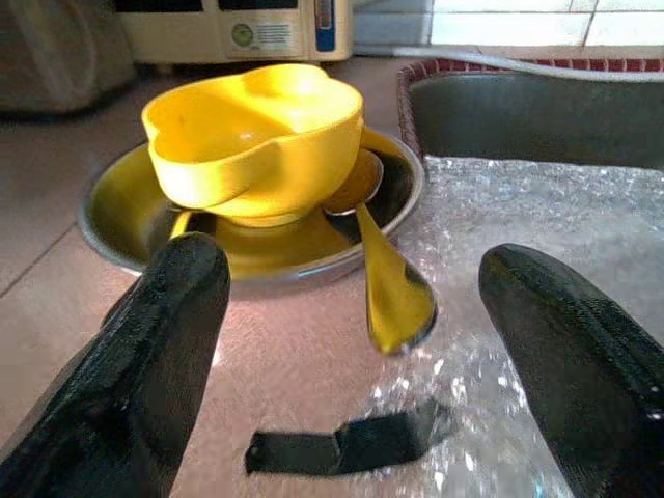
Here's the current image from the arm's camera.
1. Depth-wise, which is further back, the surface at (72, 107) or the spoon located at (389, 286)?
the surface at (72, 107)
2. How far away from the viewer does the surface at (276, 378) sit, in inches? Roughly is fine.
6 in
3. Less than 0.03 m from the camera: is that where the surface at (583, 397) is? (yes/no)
no
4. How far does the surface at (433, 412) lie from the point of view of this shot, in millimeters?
119 mm
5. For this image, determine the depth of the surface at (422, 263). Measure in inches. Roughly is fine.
6 in
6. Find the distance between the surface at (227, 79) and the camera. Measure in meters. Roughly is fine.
0.24 m
